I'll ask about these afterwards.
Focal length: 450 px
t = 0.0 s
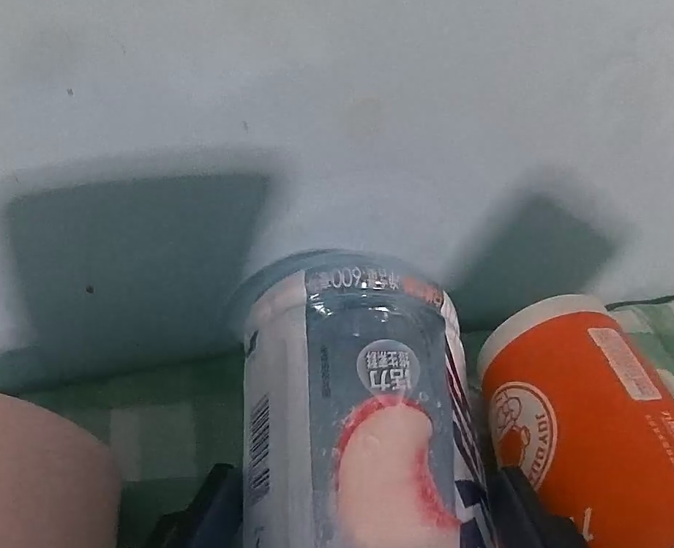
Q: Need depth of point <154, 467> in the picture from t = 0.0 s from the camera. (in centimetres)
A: As far as I can tell, point <154, 467> in the picture from t = 0.0 s is 14.6 cm from the camera.
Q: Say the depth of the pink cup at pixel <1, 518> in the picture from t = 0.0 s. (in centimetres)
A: From the lens, the pink cup at pixel <1, 518> in the picture from t = 0.0 s is about 7.3 cm away.
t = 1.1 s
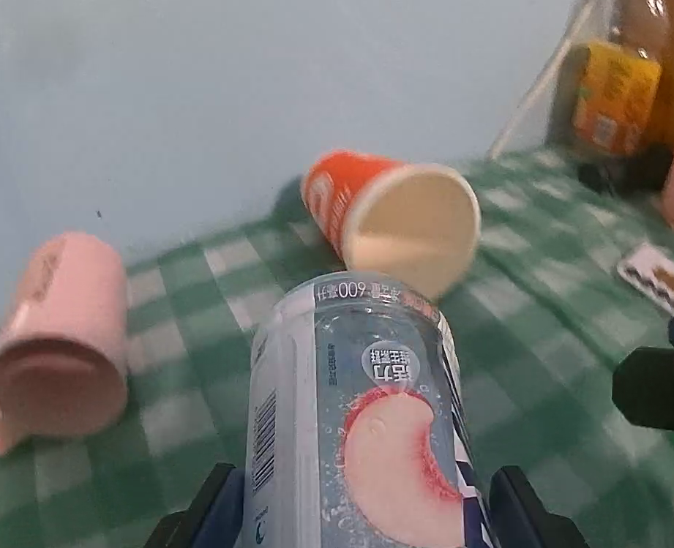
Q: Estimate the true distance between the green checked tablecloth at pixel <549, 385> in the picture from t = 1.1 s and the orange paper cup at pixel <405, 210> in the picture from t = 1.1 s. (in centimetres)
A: The segment joining the green checked tablecloth at pixel <549, 385> in the picture from t = 1.1 s and the orange paper cup at pixel <405, 210> in the picture from t = 1.1 s has a length of 13.1 cm.
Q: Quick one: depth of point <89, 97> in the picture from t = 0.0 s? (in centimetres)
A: Looking through the camera, point <89, 97> in the picture from t = 0.0 s is about 9.5 cm away.
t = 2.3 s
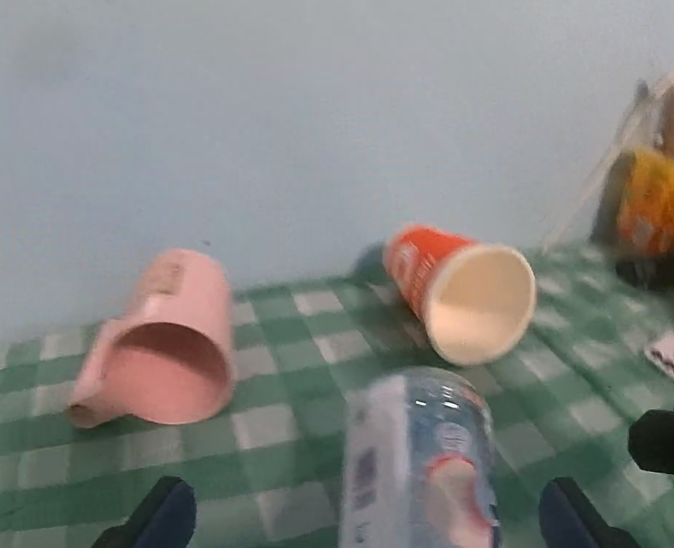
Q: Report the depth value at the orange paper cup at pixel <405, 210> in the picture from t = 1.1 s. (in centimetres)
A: The distance from the camera to the orange paper cup at pixel <405, 210> in the picture from t = 1.1 s is 26.5 cm.
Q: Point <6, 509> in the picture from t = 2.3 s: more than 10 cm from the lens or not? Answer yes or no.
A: yes
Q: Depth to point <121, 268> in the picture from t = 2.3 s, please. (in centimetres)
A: The camera is separated from point <121, 268> in the picture from t = 2.3 s by 32.8 cm.
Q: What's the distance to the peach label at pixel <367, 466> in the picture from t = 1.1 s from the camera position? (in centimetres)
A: The peach label at pixel <367, 466> in the picture from t = 1.1 s sits 8.6 cm from the camera.
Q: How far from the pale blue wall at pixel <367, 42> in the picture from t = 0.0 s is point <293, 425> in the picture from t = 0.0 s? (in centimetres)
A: The distance from point <293, 425> in the picture from t = 0.0 s to the pale blue wall at pixel <367, 42> in the picture from t = 0.0 s is 9.5 cm.
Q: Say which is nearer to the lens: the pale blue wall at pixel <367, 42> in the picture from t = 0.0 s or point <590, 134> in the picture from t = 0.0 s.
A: From the camera's viewpoint, the closer of the pale blue wall at pixel <367, 42> in the picture from t = 0.0 s and point <590, 134> in the picture from t = 0.0 s is the pale blue wall at pixel <367, 42> in the picture from t = 0.0 s.
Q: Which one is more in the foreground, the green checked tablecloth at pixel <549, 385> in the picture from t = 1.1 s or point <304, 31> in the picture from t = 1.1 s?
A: Between point <304, 31> in the picture from t = 1.1 s and the green checked tablecloth at pixel <549, 385> in the picture from t = 1.1 s, the nearer to the camera turns out to be the green checked tablecloth at pixel <549, 385> in the picture from t = 1.1 s.
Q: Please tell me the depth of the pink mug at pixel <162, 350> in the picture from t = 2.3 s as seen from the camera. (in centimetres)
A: The pink mug at pixel <162, 350> in the picture from t = 2.3 s appears at a camera distance of 28.1 cm.
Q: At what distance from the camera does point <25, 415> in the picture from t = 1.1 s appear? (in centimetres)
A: From where the picture was taken, point <25, 415> in the picture from t = 1.1 s is about 18.3 cm away.
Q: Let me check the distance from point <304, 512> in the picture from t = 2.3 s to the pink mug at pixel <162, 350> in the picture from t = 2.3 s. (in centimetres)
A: The actual distance between point <304, 512> in the picture from t = 2.3 s and the pink mug at pixel <162, 350> in the picture from t = 2.3 s is close to 14.6 cm.
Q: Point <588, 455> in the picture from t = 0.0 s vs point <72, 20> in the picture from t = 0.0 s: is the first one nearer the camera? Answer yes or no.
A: no
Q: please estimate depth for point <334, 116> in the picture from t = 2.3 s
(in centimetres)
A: In camera coordinates, point <334, 116> in the picture from t = 2.3 s has a depth of 34.1 cm.
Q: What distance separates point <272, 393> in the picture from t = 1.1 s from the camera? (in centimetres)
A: The distance from the camera to point <272, 393> in the picture from t = 1.1 s is 11.2 cm.
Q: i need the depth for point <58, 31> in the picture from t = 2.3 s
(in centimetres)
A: Looking through the camera, point <58, 31> in the picture from t = 2.3 s is about 22.8 cm away.
